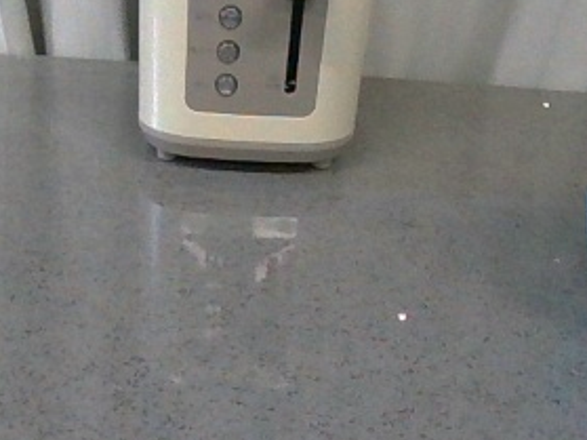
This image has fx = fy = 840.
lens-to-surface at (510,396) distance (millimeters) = 375
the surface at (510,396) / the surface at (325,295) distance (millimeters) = 113
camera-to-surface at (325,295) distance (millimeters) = 446
